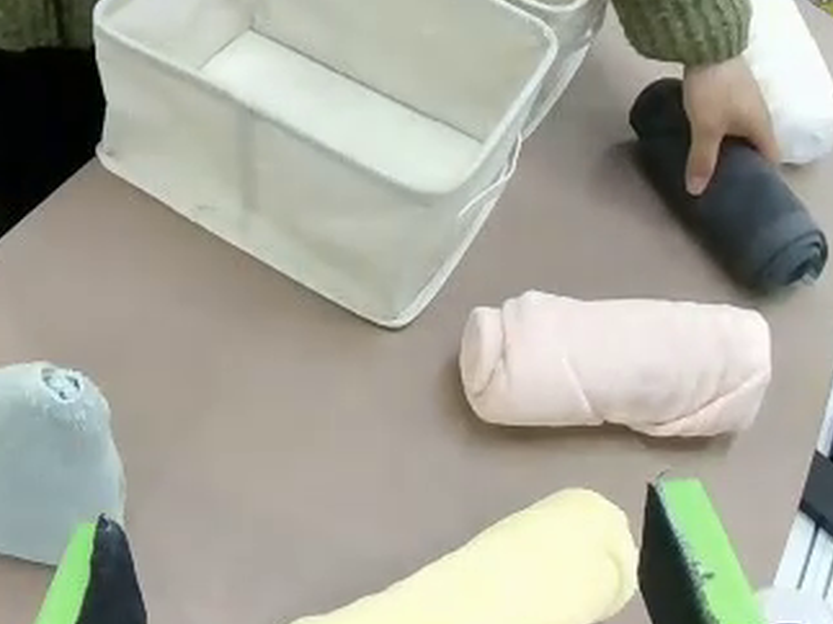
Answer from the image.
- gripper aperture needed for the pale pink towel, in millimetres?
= 80
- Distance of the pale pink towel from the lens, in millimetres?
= 576
